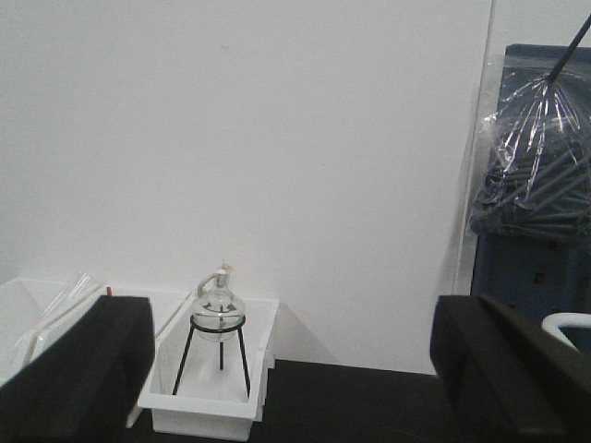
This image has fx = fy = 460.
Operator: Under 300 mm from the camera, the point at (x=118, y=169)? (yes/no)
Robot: no
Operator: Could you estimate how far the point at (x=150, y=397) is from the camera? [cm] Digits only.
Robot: 57.8
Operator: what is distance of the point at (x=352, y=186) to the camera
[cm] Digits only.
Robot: 73.3
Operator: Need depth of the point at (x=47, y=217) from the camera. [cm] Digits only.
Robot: 78.6
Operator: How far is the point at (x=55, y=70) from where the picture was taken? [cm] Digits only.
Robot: 73.5
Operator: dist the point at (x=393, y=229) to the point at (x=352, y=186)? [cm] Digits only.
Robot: 9.7
